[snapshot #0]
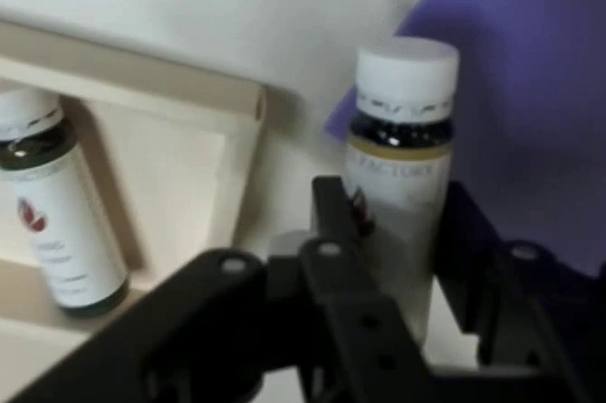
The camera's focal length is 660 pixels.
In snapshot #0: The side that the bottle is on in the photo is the left.
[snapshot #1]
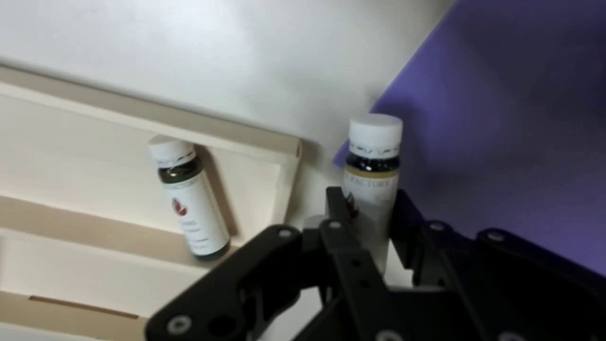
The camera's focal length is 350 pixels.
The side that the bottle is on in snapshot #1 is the left.
